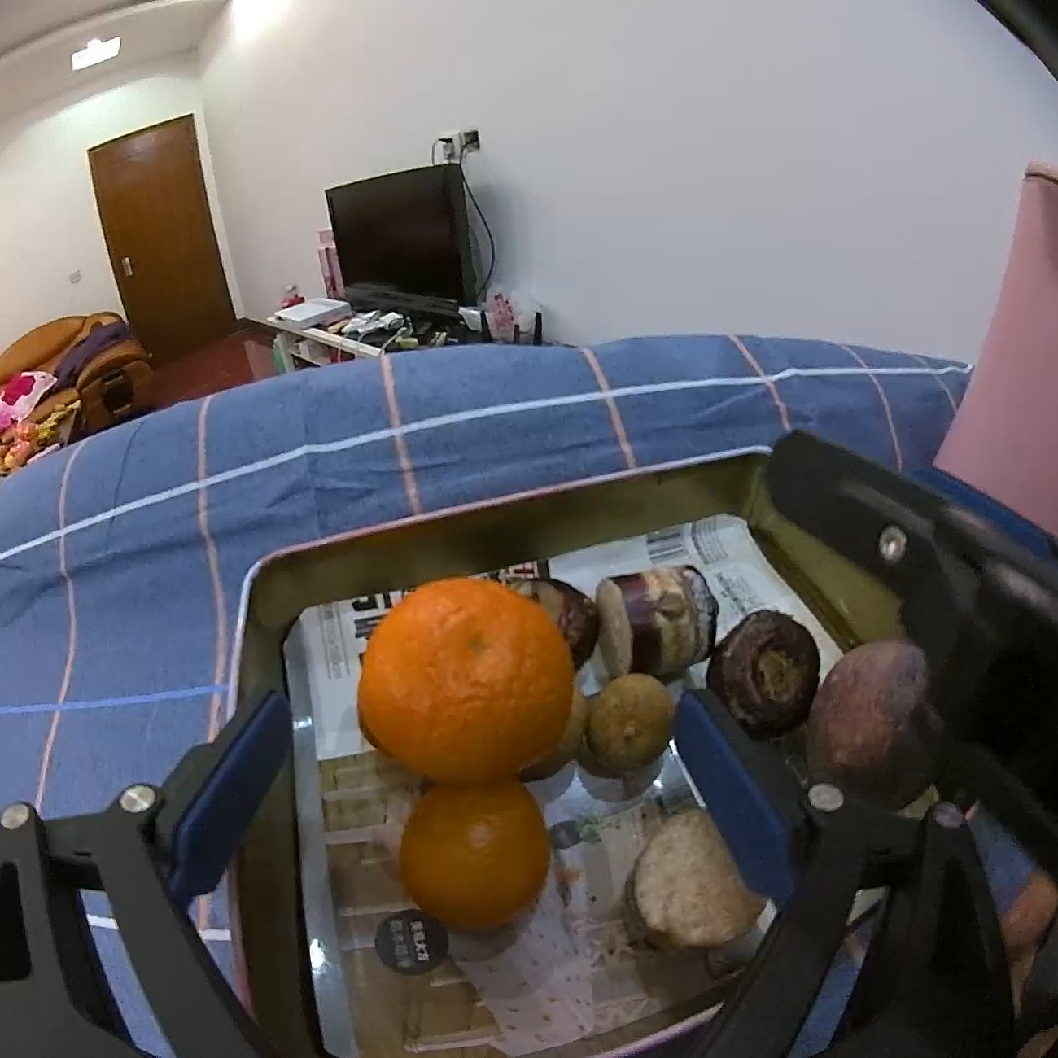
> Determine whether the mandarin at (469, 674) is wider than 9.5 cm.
nope
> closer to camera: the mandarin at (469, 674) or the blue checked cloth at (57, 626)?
mandarin
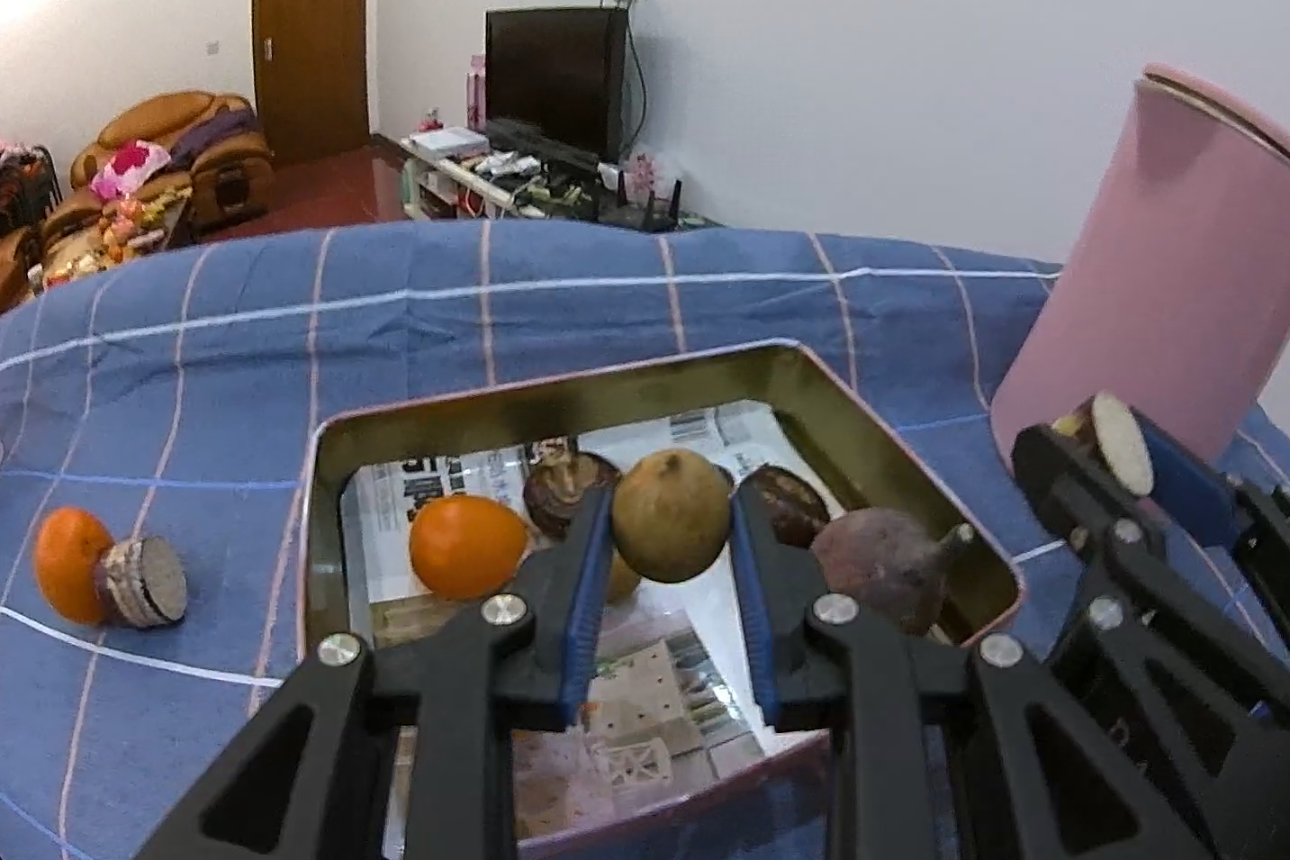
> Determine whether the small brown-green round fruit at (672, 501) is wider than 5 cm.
nope
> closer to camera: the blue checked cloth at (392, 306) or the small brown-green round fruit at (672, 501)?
small brown-green round fruit
